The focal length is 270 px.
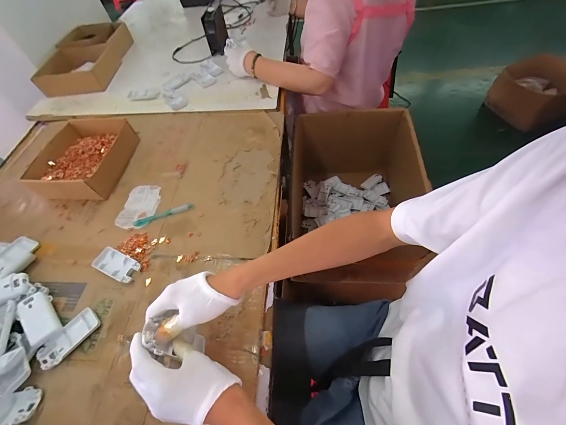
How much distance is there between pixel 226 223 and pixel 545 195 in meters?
0.474

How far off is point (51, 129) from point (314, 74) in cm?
81.0

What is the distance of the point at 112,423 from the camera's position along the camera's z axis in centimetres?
38.6

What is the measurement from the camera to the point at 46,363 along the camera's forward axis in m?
0.427

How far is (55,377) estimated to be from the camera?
422 millimetres

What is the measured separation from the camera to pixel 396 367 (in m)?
0.399

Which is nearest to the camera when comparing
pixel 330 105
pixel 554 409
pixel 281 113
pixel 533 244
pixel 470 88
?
pixel 554 409

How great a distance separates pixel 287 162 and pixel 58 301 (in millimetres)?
758

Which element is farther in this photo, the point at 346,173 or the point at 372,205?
the point at 346,173

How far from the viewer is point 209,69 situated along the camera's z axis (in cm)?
85.7

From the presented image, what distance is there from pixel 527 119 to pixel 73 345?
1901 mm

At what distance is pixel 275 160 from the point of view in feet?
2.138

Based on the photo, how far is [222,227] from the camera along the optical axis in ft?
1.813

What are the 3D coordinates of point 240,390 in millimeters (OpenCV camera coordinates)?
(-51, 212, 320)

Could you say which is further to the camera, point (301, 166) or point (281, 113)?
point (301, 166)

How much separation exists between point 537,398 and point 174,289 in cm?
37.2

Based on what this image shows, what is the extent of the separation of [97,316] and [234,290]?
284 mm

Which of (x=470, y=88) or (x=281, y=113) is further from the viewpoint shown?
(x=470, y=88)

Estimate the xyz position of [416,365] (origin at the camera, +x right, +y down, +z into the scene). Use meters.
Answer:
(0.179, 0.205, 0.362)

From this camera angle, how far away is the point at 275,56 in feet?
3.425

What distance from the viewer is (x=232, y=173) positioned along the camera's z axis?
2.075ft

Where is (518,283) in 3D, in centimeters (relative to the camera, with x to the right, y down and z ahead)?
(20.4, 6.1, 23.2)

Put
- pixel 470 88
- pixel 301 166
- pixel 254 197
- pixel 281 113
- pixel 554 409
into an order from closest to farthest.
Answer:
pixel 554 409
pixel 254 197
pixel 281 113
pixel 301 166
pixel 470 88
